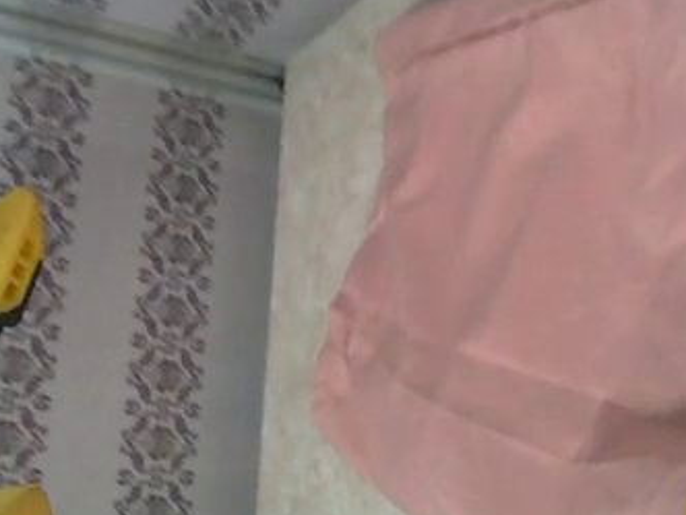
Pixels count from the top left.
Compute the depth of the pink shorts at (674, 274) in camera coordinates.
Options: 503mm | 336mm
336mm
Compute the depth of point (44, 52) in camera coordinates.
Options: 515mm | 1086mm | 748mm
748mm
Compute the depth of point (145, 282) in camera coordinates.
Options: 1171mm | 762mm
762mm
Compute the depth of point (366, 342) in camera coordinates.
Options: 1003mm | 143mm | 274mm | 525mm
525mm
